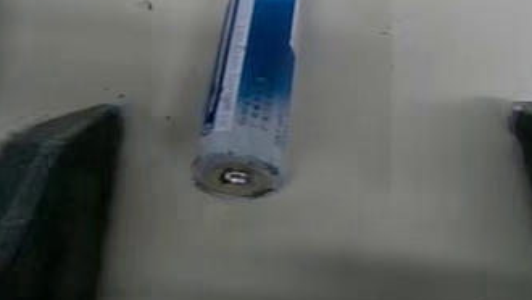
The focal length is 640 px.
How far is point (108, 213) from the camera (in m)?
0.097
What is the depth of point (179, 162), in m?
0.103
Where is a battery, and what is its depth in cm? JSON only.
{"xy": [242, 150], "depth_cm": 8.8}
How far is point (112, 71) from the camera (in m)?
0.110
